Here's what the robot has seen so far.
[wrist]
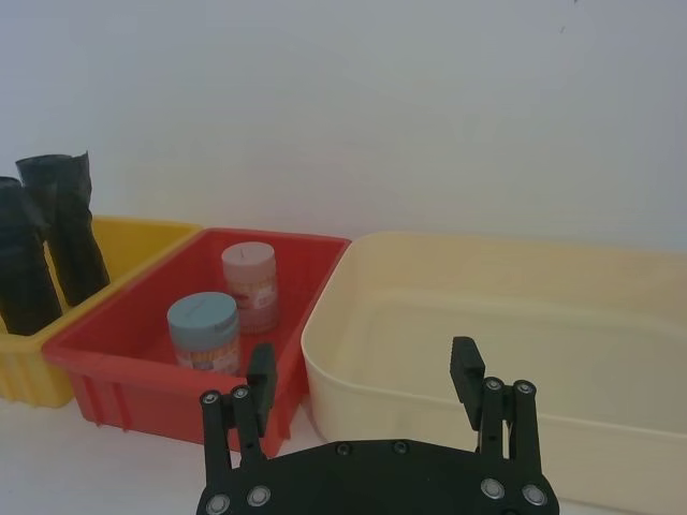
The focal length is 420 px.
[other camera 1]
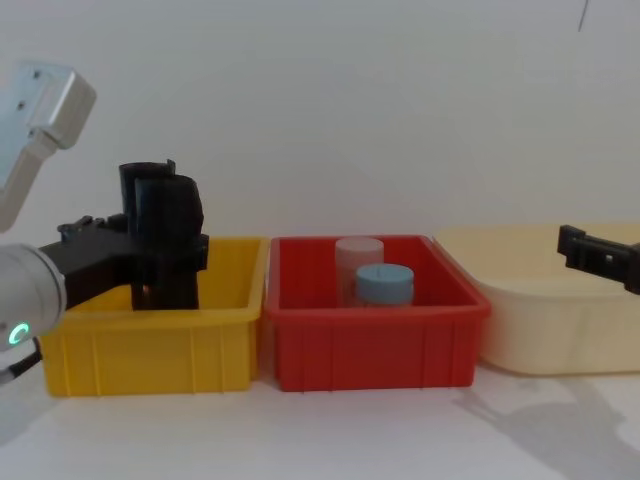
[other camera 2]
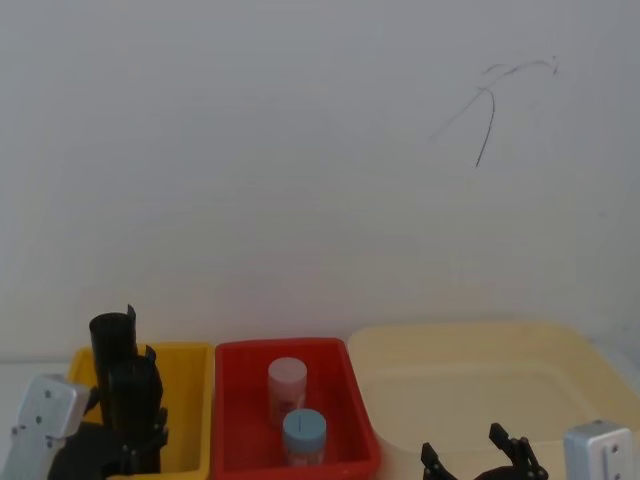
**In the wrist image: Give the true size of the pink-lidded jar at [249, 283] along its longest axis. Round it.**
0.09 m.

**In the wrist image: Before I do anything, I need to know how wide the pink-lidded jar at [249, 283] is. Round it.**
0.04 m.

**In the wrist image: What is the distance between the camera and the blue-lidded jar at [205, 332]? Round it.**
0.30 m.

